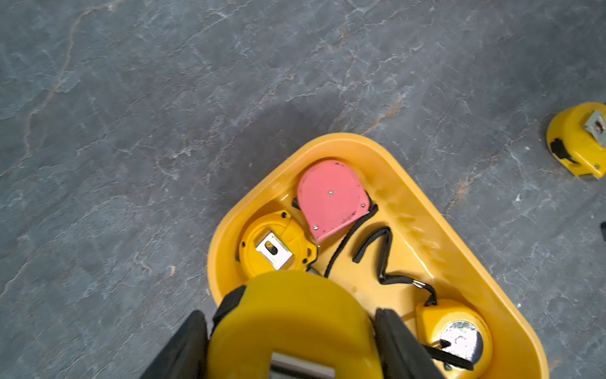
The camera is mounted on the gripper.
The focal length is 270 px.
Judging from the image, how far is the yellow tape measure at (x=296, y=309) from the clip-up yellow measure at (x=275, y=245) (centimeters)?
15.5cm
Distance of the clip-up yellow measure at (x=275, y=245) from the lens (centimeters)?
23.0cm
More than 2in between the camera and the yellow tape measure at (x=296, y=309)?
yes
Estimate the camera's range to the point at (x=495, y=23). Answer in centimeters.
28.3cm
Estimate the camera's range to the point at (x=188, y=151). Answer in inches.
10.3in
